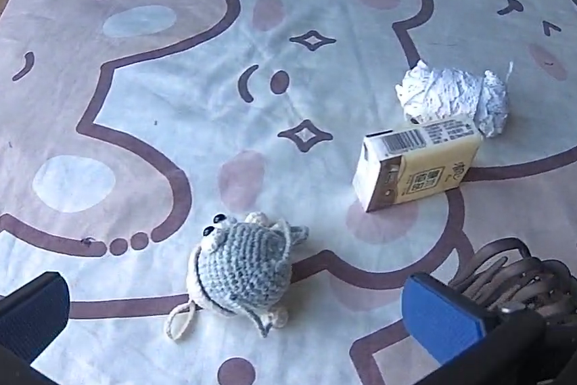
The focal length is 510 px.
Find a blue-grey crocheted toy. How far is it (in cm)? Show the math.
Location: (245, 265)
Edge pixels: (187, 269), (284, 293)
Span in pixels = sqrt((284 - 187)**2 + (293 - 269)**2) = 100 px
True span ~ 5.4 cm
Distance = focal length * true span / span in pixels = 510 * 5.4 / 100 = 27.5 cm
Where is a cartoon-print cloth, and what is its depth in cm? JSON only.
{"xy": [170, 86], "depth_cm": 39.0}
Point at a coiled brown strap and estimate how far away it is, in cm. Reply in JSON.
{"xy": [525, 275], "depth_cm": 23.3}
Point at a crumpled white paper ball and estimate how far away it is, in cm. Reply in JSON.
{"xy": [454, 97], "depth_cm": 32.2}
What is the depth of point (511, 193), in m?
0.321
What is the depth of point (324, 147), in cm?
34.8
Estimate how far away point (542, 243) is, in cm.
29.7
